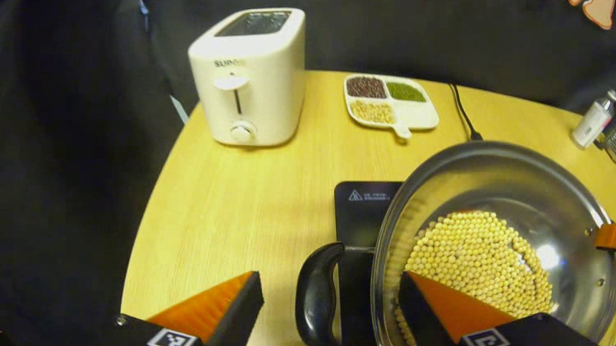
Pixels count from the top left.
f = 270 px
**Question:** Which has the lower depth value, the boxy cream toaster @ [251, 76] or the point at [152, 20]?
**Answer:** the boxy cream toaster @ [251, 76]

**Question:** Give me the range from the camera to the pot @ [496, 264]. A rough figure will do.
**Answer:** 181 mm

**Question:** What's the distance from my viewpoint to the white divided dish @ [390, 101]? A rough figure will do.
**Answer:** 406 mm

**Question:** If I drew a straight line from the boxy cream toaster @ [251, 76] to the pot @ [496, 264], how long would it be? A rough figure will do.
**Answer:** 322 mm

**Question:** If I'm looking through this camera, how far away is the point at [336, 182]? A rough figure will do.
**Answer:** 313 mm

